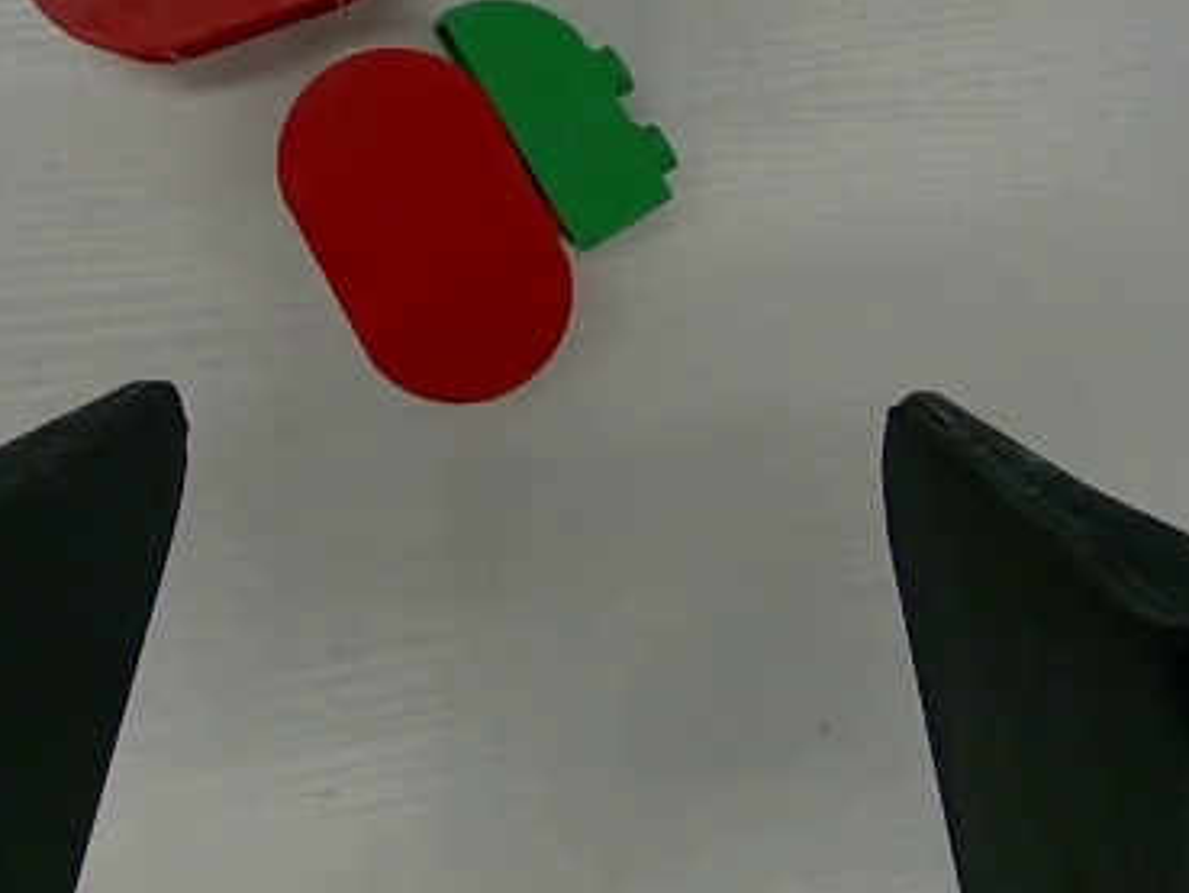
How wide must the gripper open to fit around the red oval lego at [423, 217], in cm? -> 3.7 centimetres
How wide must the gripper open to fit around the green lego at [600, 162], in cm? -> 2.4 centimetres
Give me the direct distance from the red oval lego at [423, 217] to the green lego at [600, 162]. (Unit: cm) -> 3.2 centimetres
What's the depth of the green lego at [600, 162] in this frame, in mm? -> 218 millimetres
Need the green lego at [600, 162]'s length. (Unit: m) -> 0.044 metres
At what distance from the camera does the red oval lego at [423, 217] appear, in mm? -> 212 millimetres
